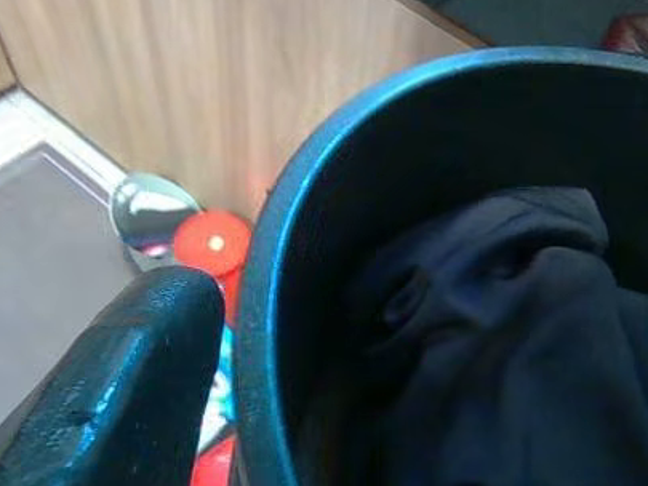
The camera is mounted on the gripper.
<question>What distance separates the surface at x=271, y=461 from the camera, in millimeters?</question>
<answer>roughly 117 mm</answer>
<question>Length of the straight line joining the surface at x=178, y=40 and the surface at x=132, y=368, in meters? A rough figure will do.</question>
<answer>roughly 0.82 m</answer>
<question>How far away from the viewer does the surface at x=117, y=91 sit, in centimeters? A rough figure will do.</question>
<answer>roughly 104 cm</answer>
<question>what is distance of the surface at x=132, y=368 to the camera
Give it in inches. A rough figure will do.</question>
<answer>roughly 3 in</answer>
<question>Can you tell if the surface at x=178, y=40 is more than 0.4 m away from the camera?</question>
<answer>yes</answer>
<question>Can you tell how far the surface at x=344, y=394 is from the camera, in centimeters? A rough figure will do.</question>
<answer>roughly 27 cm</answer>
